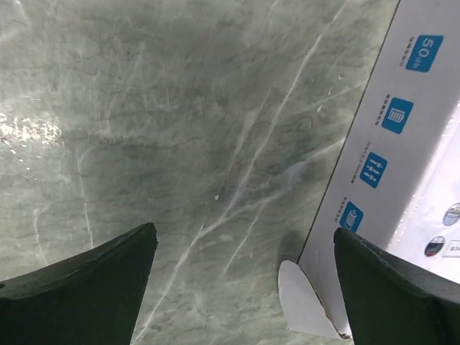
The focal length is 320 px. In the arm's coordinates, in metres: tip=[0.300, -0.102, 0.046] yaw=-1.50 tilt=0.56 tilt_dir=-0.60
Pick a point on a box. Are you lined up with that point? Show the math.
Box: pixel (423, 181)
Spot straight below the gripper: (223, 199)
Offset right in the picture ≈ 0.077 m
Offset up in the picture ≈ 0.026 m
Picture right, in the arm's axes = (cos(yaw), sin(yaw)) = (cos(-1.50), sin(-1.50)) = (0.071, -0.997)
Picture up, in the arm's axes = (-sin(yaw), cos(yaw)) = (0.997, 0.071)
Move = offset right × picture right + offset up × picture up = 0.077 × (0.071, -0.997) + 0.026 × (0.997, 0.071) = (0.031, -0.075) m
New position = tip + move = (0.300, -0.102) + (0.031, -0.075) = (0.331, -0.177) m
Distance to move = √(0.031² + (-0.075)²) = 0.081 m
Lined up (within 0.02 m)? 0.081 ≥ 0.02, so no
